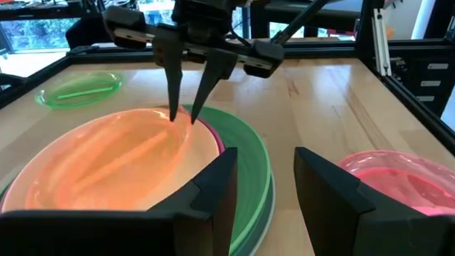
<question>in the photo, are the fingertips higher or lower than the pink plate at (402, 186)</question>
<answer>higher</answer>
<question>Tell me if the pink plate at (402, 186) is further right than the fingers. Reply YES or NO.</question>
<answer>YES</answer>
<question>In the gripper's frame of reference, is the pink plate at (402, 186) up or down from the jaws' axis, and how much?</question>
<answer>down by 121mm</answer>
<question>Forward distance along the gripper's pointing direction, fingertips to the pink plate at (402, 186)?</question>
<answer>148mm</answer>
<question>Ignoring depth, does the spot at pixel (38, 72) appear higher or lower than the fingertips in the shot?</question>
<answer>higher</answer>
